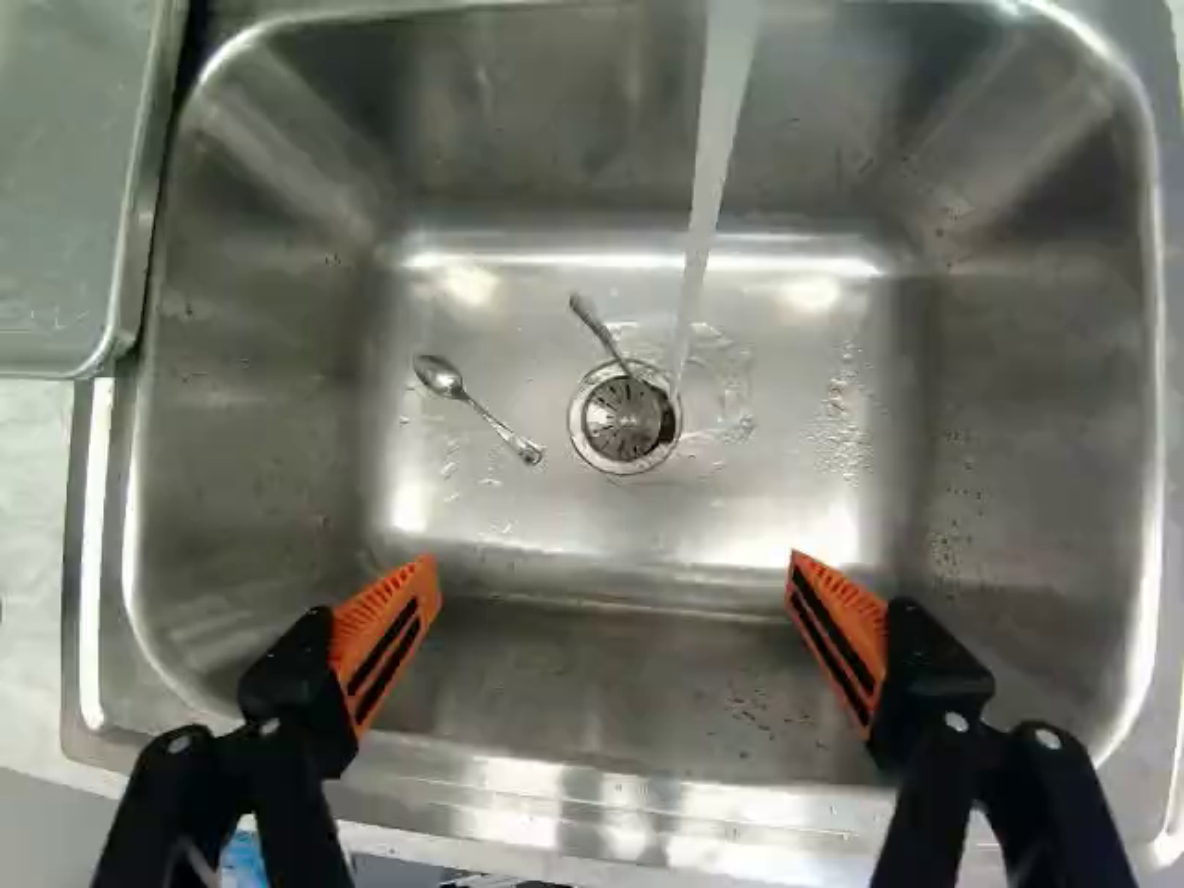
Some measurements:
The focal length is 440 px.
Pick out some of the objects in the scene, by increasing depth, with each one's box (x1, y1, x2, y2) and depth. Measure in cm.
stainless steel sink: [65, 0, 1184, 884]; 35.1 cm
metal spoon: [570, 292, 638, 381]; 43.2 cm
sink drain strainer: [568, 361, 681, 475]; 43.9 cm
metal spoon: [413, 353, 544, 466]; 44.2 cm

